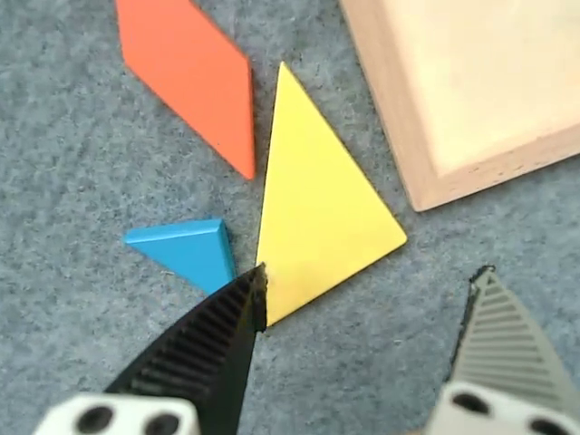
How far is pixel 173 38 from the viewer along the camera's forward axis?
111 mm

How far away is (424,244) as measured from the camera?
144 mm

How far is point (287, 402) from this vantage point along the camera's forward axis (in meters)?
0.18

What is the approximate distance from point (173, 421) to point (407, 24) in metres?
0.11

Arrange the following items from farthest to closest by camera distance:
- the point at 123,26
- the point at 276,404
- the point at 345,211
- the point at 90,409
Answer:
the point at 276,404 → the point at 345,211 → the point at 123,26 → the point at 90,409

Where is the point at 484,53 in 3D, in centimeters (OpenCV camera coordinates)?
(5.6, -4.7, 11.8)

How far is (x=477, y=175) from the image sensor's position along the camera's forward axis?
12.5 cm

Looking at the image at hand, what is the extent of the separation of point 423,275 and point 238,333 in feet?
0.26

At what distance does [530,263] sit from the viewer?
14.6cm

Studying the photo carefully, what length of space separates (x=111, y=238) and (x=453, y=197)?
0.385 feet

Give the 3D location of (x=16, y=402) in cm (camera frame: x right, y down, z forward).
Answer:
(-12.1, 8.2, 18.0)

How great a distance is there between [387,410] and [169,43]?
0.16 meters

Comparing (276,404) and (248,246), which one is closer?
(248,246)

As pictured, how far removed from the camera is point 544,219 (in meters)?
0.14

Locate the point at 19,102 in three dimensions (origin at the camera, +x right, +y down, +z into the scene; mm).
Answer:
(-85, -36, 128)

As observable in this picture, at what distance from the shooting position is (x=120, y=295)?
15.6cm

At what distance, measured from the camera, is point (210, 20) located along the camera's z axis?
0.12 metres

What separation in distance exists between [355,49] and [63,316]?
5.70 inches

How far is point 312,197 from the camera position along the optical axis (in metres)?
0.13

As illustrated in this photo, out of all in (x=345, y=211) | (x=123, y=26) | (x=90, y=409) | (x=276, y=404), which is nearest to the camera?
(x=90, y=409)

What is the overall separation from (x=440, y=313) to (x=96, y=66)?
0.474 ft

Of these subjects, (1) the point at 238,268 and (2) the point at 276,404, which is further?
(2) the point at 276,404

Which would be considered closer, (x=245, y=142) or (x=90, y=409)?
(x=90, y=409)
